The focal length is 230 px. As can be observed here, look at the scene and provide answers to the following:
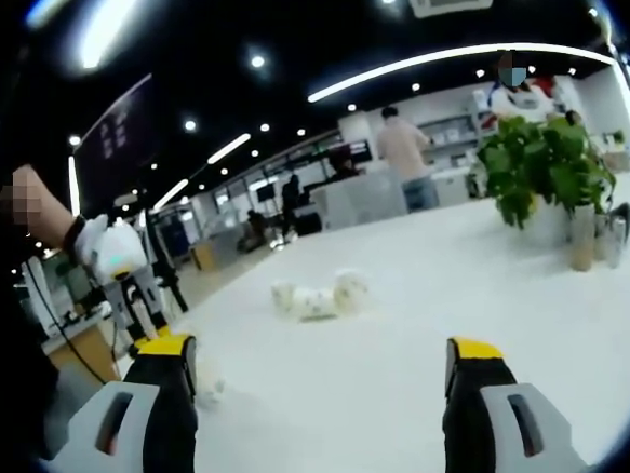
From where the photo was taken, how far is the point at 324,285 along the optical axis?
603 millimetres

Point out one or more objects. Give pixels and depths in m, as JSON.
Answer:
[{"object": "scattered cups", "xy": [318, 298], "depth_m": 0.431}]

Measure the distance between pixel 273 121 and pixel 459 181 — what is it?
12.197 ft

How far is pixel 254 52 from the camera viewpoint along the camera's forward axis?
2.111m

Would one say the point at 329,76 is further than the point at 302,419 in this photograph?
Yes

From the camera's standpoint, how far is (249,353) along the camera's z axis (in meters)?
0.389

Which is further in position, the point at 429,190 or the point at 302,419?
the point at 429,190

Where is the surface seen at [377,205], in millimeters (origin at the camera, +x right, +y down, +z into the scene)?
(335, -165, 1190)

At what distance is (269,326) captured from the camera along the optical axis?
0.476 meters

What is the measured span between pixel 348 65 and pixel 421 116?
7.076 ft

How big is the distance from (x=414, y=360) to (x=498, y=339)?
125 mm

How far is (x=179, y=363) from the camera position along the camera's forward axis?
7.4cm

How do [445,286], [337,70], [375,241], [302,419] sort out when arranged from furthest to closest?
[337,70] > [375,241] > [445,286] > [302,419]

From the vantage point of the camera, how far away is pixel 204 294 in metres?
3.555

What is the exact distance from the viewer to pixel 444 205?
2.463 m

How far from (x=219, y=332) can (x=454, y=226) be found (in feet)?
2.626

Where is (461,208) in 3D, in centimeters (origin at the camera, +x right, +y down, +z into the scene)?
(65.0, -12.4, 86.4)

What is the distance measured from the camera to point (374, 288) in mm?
498
